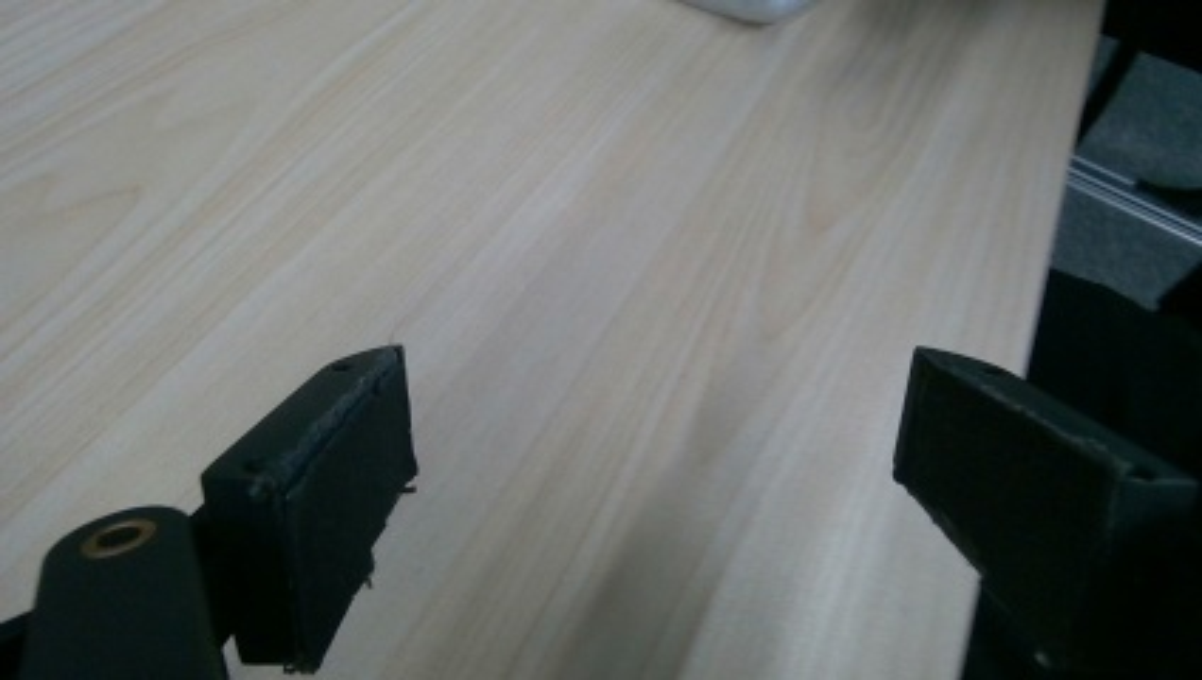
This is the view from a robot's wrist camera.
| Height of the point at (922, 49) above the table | 0 cm. |
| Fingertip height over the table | 4 cm. |
